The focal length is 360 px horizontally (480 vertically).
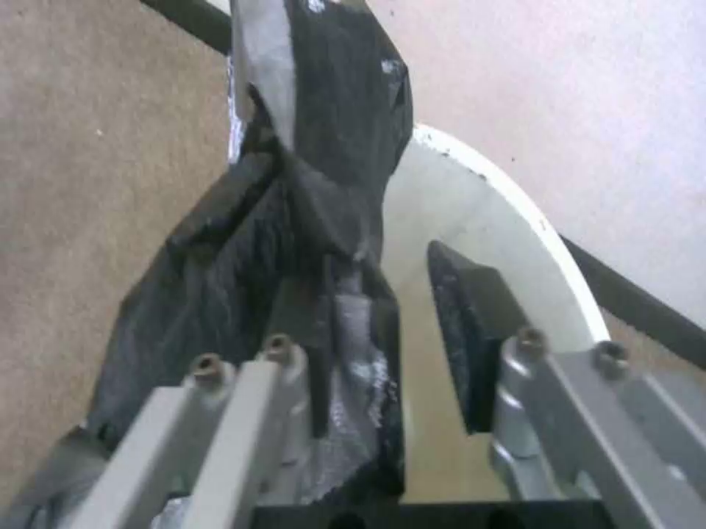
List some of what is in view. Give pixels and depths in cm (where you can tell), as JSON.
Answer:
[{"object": "trash bag", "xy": [243, 279]}, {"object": "trash bin", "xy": [500, 221], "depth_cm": 23.6}]

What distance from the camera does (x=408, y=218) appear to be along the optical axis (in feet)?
0.883

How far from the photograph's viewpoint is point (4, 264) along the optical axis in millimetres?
395

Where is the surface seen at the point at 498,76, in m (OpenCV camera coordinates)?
(0.161, -0.158, 0.399)

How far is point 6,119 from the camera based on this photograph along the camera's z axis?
1.446ft

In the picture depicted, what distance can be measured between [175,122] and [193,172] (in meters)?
0.065

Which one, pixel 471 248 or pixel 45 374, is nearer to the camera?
pixel 471 248

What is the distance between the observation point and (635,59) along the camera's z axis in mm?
334

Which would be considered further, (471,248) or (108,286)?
(108,286)

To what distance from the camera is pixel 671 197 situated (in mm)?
411

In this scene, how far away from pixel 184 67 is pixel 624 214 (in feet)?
2.041

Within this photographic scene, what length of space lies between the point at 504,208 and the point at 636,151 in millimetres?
278

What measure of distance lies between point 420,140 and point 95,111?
0.465 meters

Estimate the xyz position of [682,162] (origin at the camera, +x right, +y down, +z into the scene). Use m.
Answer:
(0.353, -0.083, 0.380)

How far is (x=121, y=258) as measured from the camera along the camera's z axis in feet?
1.396

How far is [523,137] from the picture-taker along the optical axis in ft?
1.432

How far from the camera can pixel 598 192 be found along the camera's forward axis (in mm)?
446
